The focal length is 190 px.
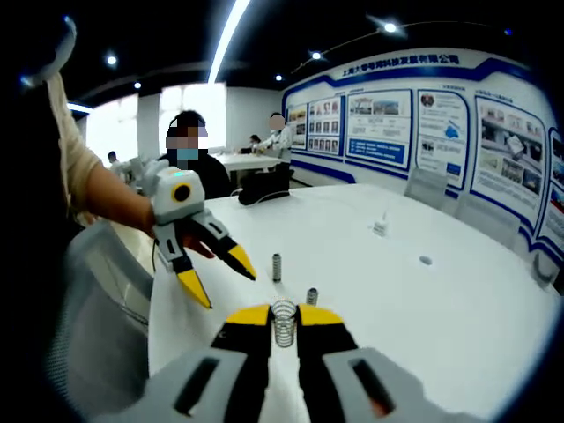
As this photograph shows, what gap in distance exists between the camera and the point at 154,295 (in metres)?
0.25

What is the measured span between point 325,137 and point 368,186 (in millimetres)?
2447

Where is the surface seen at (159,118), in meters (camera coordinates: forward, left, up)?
(3.176, 2.953, 2.343)

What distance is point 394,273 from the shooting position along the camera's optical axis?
1.095ft

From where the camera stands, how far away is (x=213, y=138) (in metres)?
4.05

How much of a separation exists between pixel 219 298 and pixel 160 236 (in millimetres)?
147

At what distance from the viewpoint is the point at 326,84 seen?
2731mm

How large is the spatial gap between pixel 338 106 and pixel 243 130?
2602 millimetres

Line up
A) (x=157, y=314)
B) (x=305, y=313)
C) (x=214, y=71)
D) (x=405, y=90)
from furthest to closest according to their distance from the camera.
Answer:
(x=214, y=71)
(x=405, y=90)
(x=157, y=314)
(x=305, y=313)

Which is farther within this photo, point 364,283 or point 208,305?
point 364,283

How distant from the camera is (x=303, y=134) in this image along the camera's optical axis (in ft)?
12.36

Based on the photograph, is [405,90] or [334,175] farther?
[334,175]

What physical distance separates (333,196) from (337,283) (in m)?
0.58

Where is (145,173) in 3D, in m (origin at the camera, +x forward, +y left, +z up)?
(0.181, 0.175, 0.056)

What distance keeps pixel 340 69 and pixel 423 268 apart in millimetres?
3377

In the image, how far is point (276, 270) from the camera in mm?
314

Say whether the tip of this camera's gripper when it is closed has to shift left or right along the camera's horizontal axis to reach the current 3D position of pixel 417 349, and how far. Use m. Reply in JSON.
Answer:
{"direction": "right", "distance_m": 0.189}

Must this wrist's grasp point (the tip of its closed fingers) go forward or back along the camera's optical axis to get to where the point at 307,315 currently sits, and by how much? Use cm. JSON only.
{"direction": "back", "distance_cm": 2.8}

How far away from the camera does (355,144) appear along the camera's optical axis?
2559 millimetres

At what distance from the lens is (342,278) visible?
0.33 m

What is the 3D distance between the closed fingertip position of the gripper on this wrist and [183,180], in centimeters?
18.4

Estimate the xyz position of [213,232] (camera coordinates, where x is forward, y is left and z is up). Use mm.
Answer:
(231, 94, -19)

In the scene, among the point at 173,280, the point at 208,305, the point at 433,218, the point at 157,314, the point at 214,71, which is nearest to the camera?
the point at 208,305

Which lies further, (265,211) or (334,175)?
(334,175)

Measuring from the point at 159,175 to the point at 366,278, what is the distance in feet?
1.27

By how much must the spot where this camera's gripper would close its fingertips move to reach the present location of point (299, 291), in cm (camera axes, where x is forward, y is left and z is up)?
(17.9, -2.1, -6.6)

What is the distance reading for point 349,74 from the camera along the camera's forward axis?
7.193 ft
